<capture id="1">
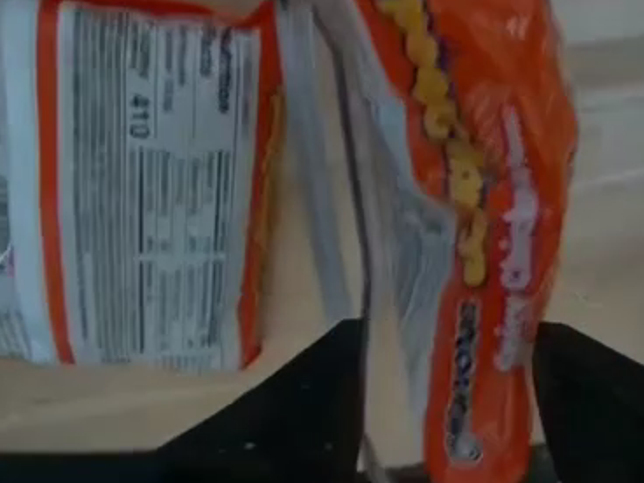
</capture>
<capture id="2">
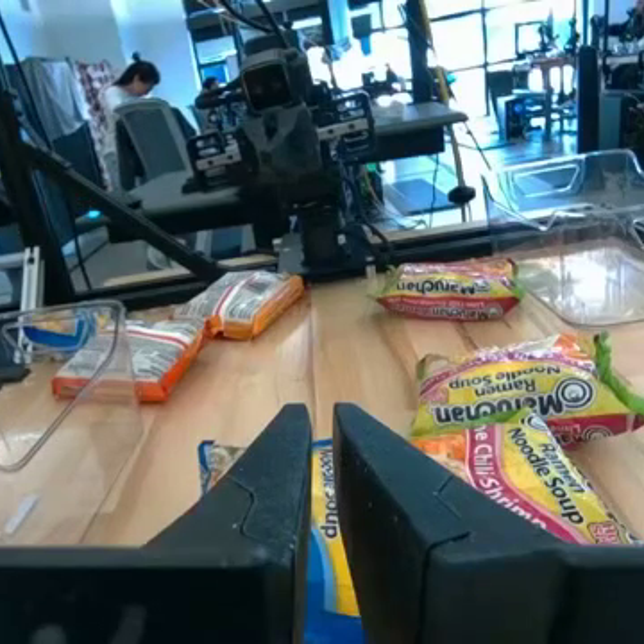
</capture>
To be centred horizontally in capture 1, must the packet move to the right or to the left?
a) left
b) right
b
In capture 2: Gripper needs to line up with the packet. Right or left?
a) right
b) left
a
